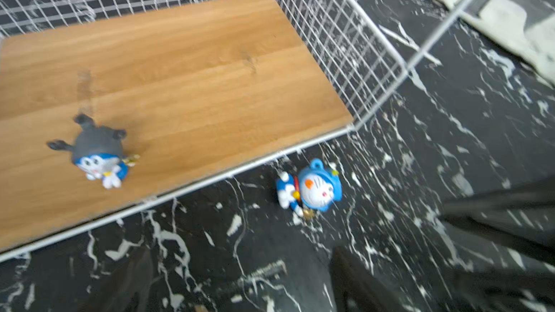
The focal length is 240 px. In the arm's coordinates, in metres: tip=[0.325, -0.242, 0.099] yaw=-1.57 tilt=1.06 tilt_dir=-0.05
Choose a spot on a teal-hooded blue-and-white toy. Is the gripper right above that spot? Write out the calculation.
Teal-hooded blue-and-white toy: at (310, 191)
Spot straight below the gripper: (230, 274)
Offset right in the image ≈ 0.052 m
Offset up in the image ≈ 0.044 m
Image right, in the arm's axes = (cos(yaw), sin(yaw)) = (cos(-1.57), sin(-1.57)) = (0.001, -1.000)
Image up, in the arm's axes = (-sin(yaw), cos(yaw)) = (1.000, 0.001)
Move = offset right × image right + offset up × image up = 0.052 × (0.001, -1.000) + 0.044 × (1.000, 0.001) = (0.044, -0.052) m
New position = tip + move = (0.325, -0.242) + (0.044, -0.052) = (0.369, -0.294) m
Length of the move = √(0.044² + (-0.052)²) = 0.068 m
Lined up (within 0.02 m)? 0.068 ≥ 0.02, so no
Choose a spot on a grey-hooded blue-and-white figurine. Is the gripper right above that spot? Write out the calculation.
Grey-hooded blue-and-white figurine: at (97, 156)
Spot straight below the gripper: (230, 274)
Offset right in the image ≈ -0.084 m
Offset up in the image ≈ 0.053 m
Image right, in the arm's axes = (cos(yaw), sin(yaw)) = (cos(-1.57), sin(-1.57)) = (0.001, -1.000)
Image up, in the arm's axes = (-sin(yaw), cos(yaw)) = (1.000, 0.001)
Move = offset right × image right + offset up × image up = -0.084 × (0.001, -1.000) + 0.053 × (1.000, 0.001) = (0.053, 0.084) m
New position = tip + move = (0.325, -0.242) + (0.053, 0.084) = (0.378, -0.158) m
Length of the move = √(0.053² + 0.084²) = 0.099 m
Lined up (within 0.02 m)? 0.099 ≥ 0.02, so no
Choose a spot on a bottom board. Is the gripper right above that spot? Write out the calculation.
Bottom board: at (214, 87)
Spot straight below the gripper: (230, 274)
Offset right in the image ≈ -0.020 m
Offset up in the image ≈ 0.139 m
Image right, in the arm's axes = (cos(yaw), sin(yaw)) = (cos(-1.57), sin(-1.57)) = (0.001, -1.000)
Image up, in the arm's axes = (-sin(yaw), cos(yaw)) = (1.000, 0.001)
Move = offset right × image right + offset up × image up = -0.020 × (0.001, -1.000) + 0.139 × (1.000, 0.001) = (0.139, 0.020) m
New position = tip + move = (0.325, -0.242) + (0.139, 0.020) = (0.464, -0.222) m
Length of the move = √(0.139² + 0.020²) = 0.140 m
Lined up (within 0.02 m)? 0.140 ≥ 0.02, so no
